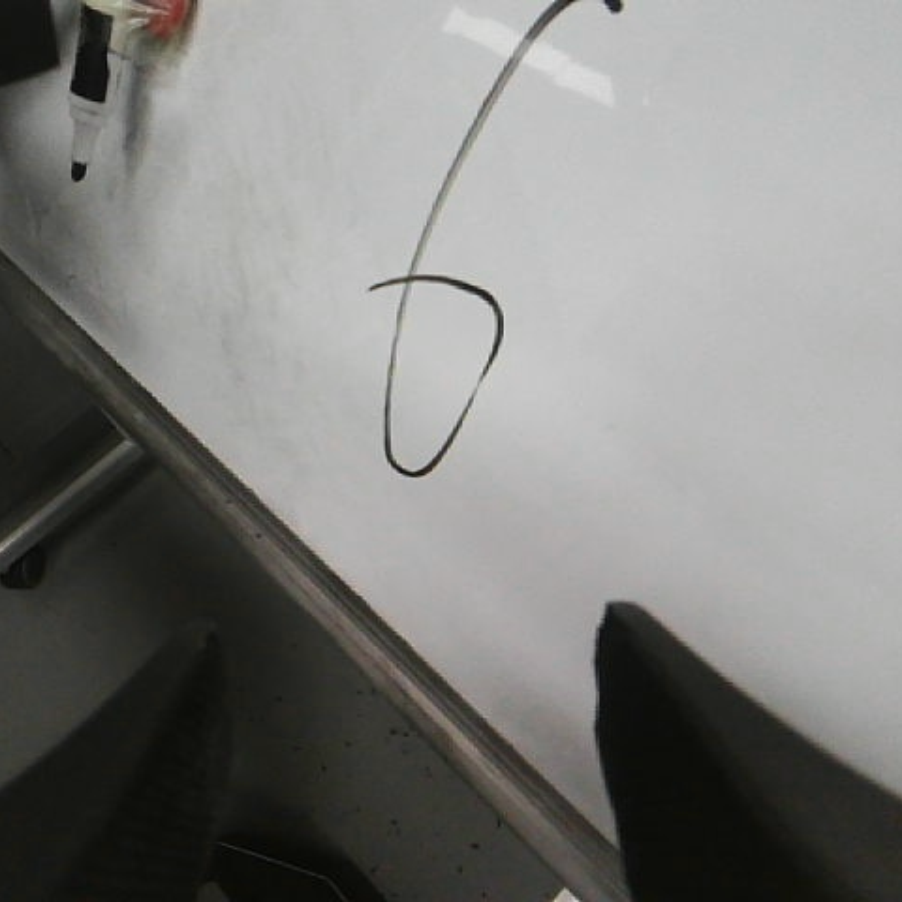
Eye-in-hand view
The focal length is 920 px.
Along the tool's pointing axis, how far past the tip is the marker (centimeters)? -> 23.6
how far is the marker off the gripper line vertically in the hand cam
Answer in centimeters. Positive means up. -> 7.4
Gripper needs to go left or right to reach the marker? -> left
